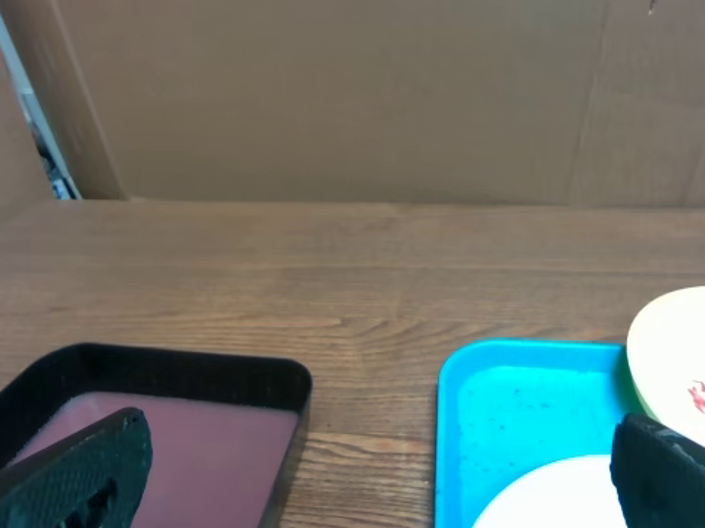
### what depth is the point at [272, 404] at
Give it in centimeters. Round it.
32 cm.

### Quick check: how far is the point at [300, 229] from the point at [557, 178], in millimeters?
318 mm.

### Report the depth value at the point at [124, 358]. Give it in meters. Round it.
0.33 m.

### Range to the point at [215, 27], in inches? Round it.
22 in.

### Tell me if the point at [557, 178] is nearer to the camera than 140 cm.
Yes.

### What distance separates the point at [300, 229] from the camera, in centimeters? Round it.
57 cm.

